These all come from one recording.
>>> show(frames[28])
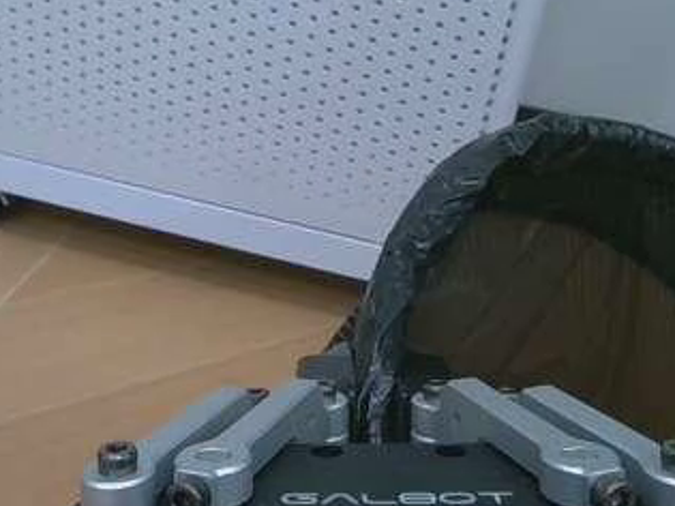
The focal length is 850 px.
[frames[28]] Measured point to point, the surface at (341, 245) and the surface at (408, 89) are 0.168 m apart.
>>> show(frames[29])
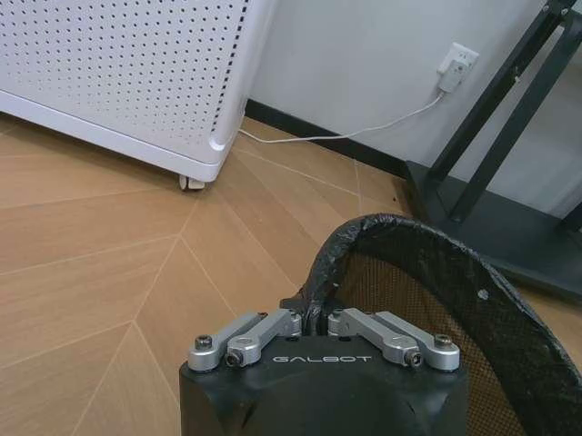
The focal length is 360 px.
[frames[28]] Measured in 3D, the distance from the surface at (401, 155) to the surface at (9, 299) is 0.393 m.
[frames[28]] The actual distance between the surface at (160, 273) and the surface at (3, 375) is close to 0.198 m.
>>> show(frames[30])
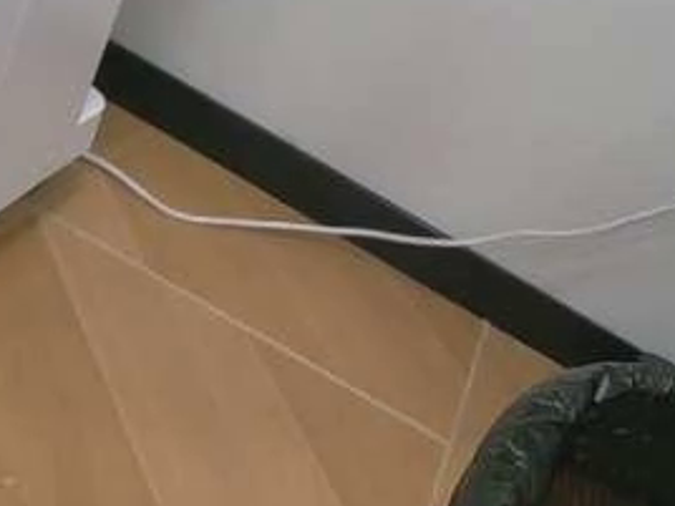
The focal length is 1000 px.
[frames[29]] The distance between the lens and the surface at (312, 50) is 1.055 m.
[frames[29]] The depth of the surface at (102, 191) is 0.689 m.
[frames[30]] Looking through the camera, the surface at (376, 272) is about 1.024 m away.
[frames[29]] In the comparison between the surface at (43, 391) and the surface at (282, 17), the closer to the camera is the surface at (43, 391).
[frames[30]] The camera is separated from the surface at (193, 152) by 1.056 m.
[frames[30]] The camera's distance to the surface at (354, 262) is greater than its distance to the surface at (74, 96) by 0.251 m.
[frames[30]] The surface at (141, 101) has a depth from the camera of 1.059 m.
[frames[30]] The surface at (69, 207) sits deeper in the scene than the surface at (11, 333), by 0.157 m.
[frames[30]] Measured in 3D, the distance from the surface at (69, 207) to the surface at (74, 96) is 0.141 m.
